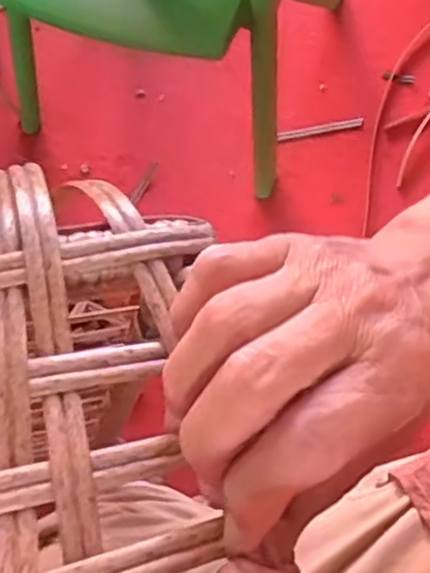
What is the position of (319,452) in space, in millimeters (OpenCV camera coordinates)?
(30, 47, 197)

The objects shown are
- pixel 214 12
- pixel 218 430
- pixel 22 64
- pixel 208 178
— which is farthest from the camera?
pixel 208 178

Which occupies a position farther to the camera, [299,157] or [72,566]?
[299,157]

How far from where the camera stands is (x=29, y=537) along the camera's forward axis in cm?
21.5

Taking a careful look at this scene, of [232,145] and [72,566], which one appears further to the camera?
[232,145]

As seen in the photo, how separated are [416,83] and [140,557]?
913 mm

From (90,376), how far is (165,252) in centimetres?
5.1

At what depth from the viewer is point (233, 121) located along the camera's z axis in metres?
1.000

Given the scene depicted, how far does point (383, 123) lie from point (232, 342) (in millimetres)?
824

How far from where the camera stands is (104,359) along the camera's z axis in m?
0.237

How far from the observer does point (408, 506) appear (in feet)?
1.151

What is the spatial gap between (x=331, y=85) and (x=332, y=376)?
2.804 feet

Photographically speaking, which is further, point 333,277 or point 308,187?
point 308,187

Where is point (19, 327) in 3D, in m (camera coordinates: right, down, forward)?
(-0.064, 0.013, 0.233)

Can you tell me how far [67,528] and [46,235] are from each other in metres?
0.095

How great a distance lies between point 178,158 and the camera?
3.200ft

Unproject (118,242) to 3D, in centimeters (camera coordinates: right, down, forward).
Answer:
(-3.5, -1.6, 24.8)

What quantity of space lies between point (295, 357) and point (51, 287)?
3.55 inches

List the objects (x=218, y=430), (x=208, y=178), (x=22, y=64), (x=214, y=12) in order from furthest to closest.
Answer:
(x=208, y=178), (x=22, y=64), (x=214, y=12), (x=218, y=430)

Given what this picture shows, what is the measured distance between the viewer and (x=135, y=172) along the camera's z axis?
38.08 inches

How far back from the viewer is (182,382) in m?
0.217

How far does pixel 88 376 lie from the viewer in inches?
9.20

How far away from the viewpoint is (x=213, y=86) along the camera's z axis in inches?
39.50
